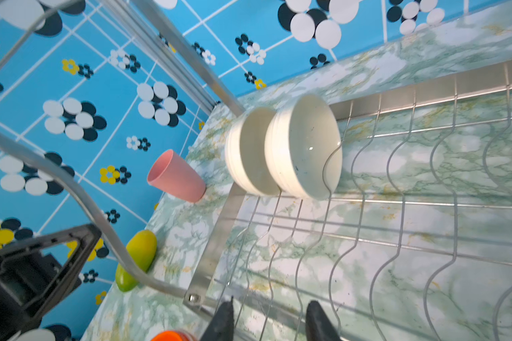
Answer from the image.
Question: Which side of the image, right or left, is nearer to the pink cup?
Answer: Left.

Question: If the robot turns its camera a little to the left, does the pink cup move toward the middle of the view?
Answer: Yes.

